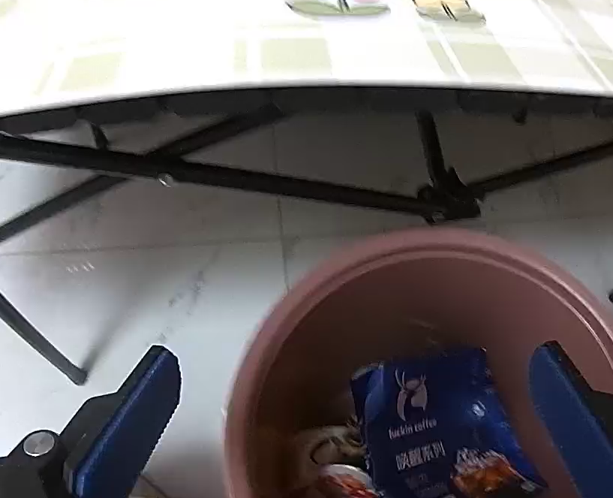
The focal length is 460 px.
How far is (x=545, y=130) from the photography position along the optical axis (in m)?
0.840

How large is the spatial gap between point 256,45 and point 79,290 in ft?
1.936

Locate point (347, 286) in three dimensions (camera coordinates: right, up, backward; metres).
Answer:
(0.025, -0.023, -0.280)

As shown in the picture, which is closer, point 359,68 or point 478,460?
point 359,68

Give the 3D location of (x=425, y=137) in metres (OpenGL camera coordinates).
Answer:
(0.094, 0.088, -0.349)

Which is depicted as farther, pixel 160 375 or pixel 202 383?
pixel 202 383

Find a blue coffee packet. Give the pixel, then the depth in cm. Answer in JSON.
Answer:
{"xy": [441, 457], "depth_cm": 29.9}

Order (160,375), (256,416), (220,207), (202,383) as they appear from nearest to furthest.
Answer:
1. (160,375)
2. (256,416)
3. (202,383)
4. (220,207)

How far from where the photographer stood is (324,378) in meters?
0.351

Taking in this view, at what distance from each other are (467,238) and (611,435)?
0.231 meters

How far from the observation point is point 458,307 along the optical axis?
323mm

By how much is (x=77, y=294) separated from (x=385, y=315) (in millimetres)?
488

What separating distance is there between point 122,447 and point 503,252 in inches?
10.41

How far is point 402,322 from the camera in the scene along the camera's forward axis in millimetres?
331

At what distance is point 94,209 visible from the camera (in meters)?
0.692

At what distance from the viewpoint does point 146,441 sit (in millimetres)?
92

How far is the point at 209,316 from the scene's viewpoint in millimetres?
612

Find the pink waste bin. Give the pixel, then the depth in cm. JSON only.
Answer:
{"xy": [429, 260], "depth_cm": 29.0}

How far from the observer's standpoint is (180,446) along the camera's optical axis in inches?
20.42
